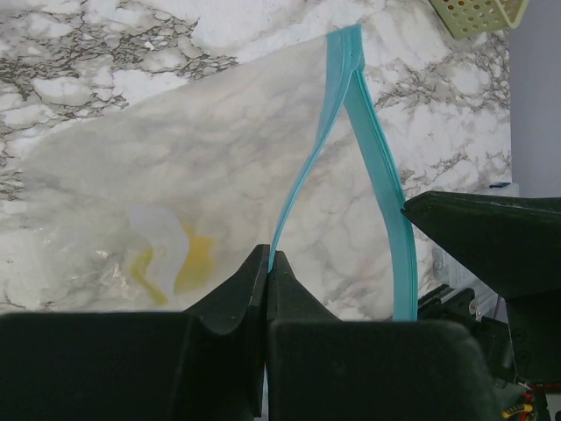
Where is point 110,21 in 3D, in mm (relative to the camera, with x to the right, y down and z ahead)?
(-148, -165, 290)

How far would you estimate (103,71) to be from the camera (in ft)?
0.956

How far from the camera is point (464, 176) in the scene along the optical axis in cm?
59.2

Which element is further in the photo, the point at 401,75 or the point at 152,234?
the point at 401,75

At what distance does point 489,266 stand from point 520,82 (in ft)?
2.211

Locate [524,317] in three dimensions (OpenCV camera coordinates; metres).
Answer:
(0.107, 0.046, 0.151)

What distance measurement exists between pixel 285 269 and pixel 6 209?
26.8 centimetres

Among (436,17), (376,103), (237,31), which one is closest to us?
(237,31)

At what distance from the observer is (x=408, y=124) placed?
1.650 feet

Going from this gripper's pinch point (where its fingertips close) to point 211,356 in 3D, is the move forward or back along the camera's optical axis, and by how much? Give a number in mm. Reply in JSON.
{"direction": "back", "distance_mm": 104}

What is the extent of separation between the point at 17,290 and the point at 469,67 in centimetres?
67.5

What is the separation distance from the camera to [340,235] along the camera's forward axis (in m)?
0.455

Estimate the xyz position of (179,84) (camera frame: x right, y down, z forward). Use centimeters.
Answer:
(-9.9, -12.4, 32.6)

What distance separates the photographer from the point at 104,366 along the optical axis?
3.0cm

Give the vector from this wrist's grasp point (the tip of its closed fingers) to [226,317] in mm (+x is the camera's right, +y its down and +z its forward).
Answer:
(-6, 3, -76)

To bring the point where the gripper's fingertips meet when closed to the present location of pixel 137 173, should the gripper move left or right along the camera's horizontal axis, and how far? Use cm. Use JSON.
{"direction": "left", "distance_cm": 12.8}

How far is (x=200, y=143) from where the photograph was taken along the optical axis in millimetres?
343

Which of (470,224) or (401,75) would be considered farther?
(401,75)

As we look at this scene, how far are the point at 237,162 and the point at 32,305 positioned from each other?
0.734 ft

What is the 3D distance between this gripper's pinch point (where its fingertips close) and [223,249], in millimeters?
227

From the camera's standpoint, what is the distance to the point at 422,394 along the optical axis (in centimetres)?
2.9

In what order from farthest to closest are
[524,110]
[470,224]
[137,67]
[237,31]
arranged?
[524,110]
[237,31]
[137,67]
[470,224]

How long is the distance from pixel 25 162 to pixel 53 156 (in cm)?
2.0

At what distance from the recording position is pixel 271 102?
14.94 inches

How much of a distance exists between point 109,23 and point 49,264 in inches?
8.30

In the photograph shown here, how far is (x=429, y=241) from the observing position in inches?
22.06

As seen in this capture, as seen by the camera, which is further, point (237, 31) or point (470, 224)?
point (237, 31)
